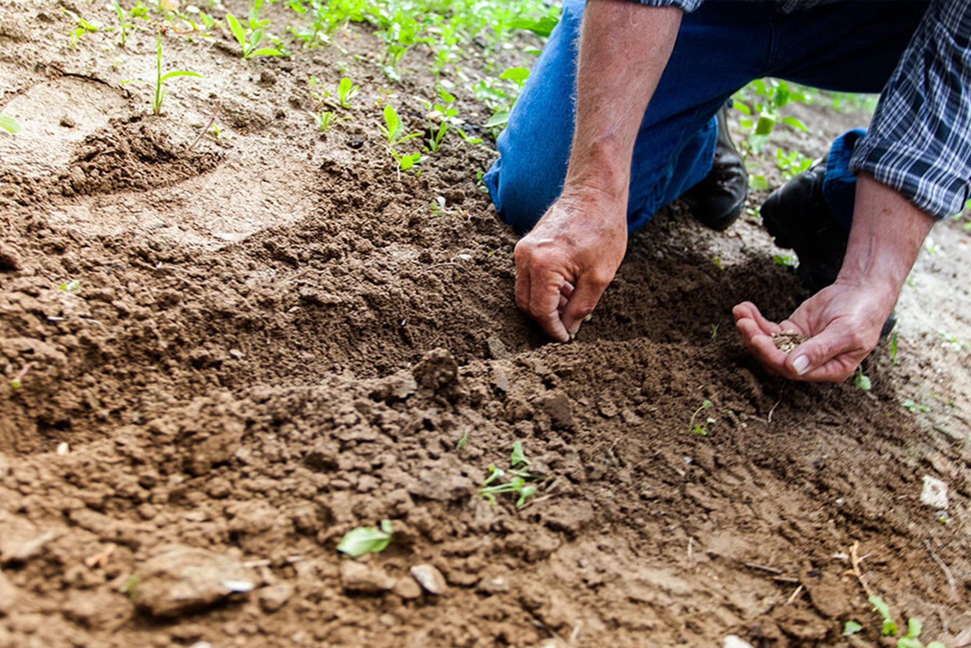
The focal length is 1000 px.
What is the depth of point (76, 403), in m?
0.666
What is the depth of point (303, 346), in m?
0.750
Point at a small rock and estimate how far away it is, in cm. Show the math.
Pixel: (189, 580)
Endpoints: (135, 589), (251, 571)
Size in pixels = sqrt((251 - 135)**2 + (589 - 571)**2) = 117 px
True size ~ 6.8 cm
Distance from the camera = focal length * true size / size in pixels = 1000 * 6.8 / 117 = 58.1 cm
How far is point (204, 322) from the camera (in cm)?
73.1
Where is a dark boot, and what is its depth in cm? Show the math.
Pixel: (811, 231)
Endpoints: (785, 183), (881, 334)
Size in pixels = sqrt((881 - 785)**2 + (334 - 183)**2) = 179 px
True size ~ 18.4 cm
Distance from the camera = focal length * true size / size in pixels = 1000 * 18.4 / 179 = 102.8 cm
